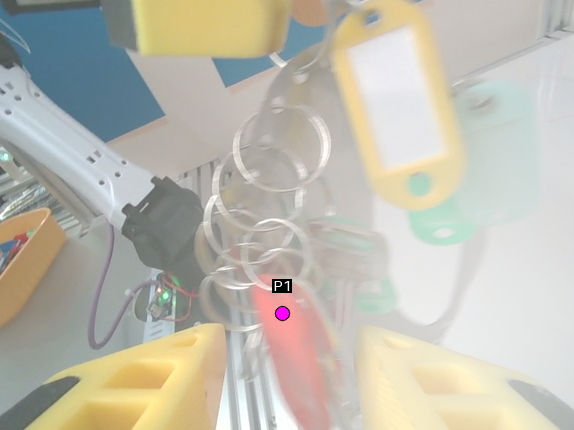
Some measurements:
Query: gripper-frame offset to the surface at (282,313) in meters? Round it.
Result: Left by 0.00 m, up by 0.01 m, back by 0.00 m.
